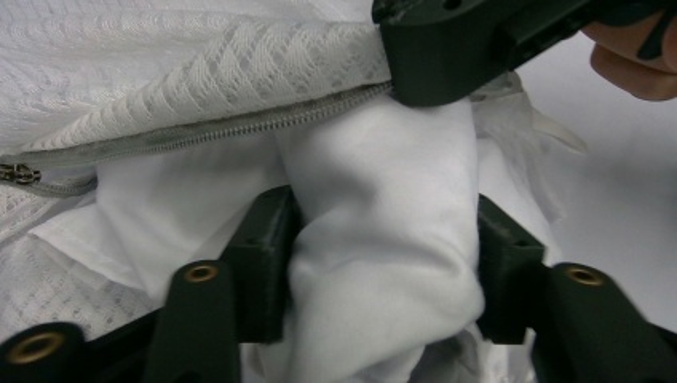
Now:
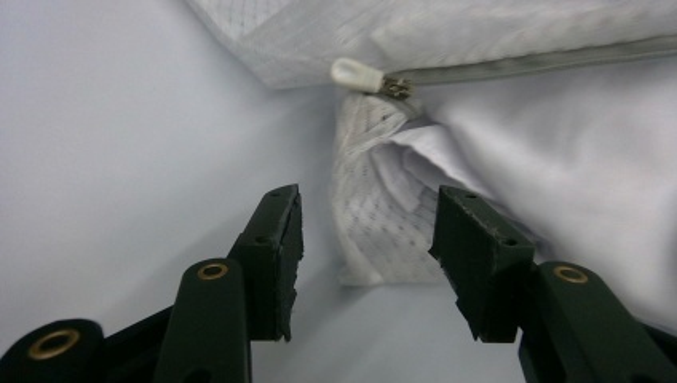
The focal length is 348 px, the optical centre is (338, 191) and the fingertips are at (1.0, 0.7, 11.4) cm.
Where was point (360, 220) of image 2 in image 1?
[25, 313]
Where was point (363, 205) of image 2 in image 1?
[34, 294]
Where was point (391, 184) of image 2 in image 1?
[70, 269]
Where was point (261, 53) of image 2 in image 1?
out of view
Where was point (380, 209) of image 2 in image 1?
[59, 295]
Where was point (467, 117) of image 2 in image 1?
[112, 198]
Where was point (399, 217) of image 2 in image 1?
[81, 298]
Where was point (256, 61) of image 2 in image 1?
out of view
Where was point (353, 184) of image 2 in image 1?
[13, 275]
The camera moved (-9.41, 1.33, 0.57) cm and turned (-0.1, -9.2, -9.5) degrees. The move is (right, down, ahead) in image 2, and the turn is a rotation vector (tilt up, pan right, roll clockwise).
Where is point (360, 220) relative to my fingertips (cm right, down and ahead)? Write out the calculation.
Match in image 1: (25, 313)
Lens distortion: small
Corrected for the turn = (25, 313) rotated by (0.1, 9.2, 9.5) degrees = (101, 255)
Shift in x = 101 - 360 = -259 px
Pixels from centre = 101 - 338 = -237 px
Depth = (focal length * move right - pixels from centre * move ahead) / shift = (348 * (-9.41) - (-237) * 0.57) / (-259) = (-3274.68 - (-135.09)) / (-259) = -3139.59 / (-259) = 12.1 cm
Right of the camera = (x - centre x) * depth / focal length = (360 - 338) * 12.1 / 348 = 0.8 cm
Down from the camera = (y - centre y) * depth / focal length = (220 - 191) * 12.1 / 348 = 1.0 cm
Offset = (right, down, depth) - fingertips = (0.8, 1.0, 12.1) - (1.0, 0.7, 11.4) = (-0.2, 0.3, 0.7) cm
Between the fingers? maybe
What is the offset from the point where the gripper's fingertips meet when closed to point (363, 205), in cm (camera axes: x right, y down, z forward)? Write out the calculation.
Match in image 1: (34, 294)
Lens distortion: small
Corrected for the turn = (34, 294) rotated by (0.1, 9.2, 9.5) degrees = (110, 240)
Shift in x = 110 - 363 = -253 px
Pixels from centre = 110 - 338 = -228 px
Depth = (focal length * move right - pixels from centre * move ahead) / shift = (348 * (-9.41) - (-228) * 0.57) / (-253) = (-3274.68 - (-129.96)) / (-253) = -3144.72 / (-253) = 12.4 cm
Right of the camera = (x - centre x) * depth / focal length = (363 - 338) * 12.4 / 348 = 0.9 cm
Down from the camera = (y - centre y) * depth / focal length = (205 - 191) * 12.4 / 348 = 0.5 cm
Offset = (right, down, depth) - fingertips = (0.9, 0.5, 12.4) - (1.0, 0.7, 11.4) = (-0.1, -0.2, 1.0) cm
Between the fingers? maybe
